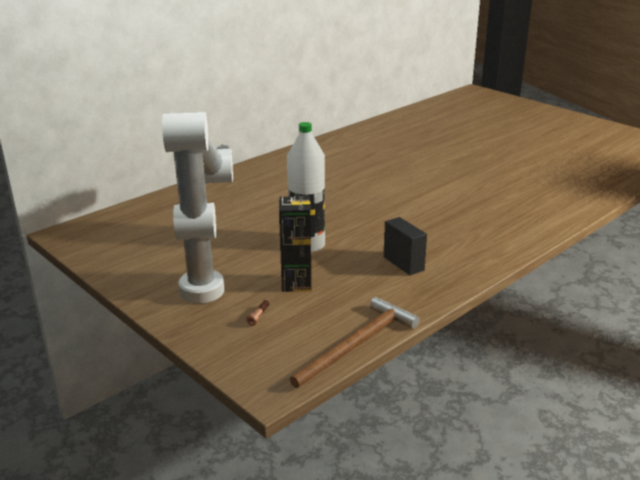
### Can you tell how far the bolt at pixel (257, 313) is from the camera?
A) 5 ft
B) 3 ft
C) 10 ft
A

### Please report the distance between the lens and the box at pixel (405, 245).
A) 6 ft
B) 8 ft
A

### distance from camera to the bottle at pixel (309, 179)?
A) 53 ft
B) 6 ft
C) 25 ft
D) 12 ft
B

